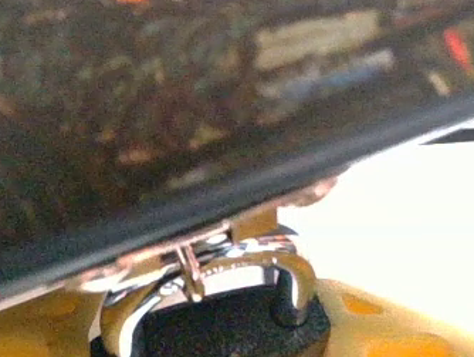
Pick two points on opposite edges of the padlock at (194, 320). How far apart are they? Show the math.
Physical span ≈ 2.9 cm
Endpoints: (92, 348), (313, 288)
Span in pixels = √((313 − 92)² + (348 − 288)²) = 229 px
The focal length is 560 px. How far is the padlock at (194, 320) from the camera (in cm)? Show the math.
Depth = focal length × physical span ÷ span in pixels = 560 × 2.9 ÷ 229 = 7.1 cm
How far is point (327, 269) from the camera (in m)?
0.130
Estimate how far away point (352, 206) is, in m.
0.133
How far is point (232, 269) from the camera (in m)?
0.072
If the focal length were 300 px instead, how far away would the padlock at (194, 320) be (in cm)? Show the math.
Depth = focal length × physical span ÷ span in pixels = 300 × 2.9 ÷ 229 = 3.8 cm
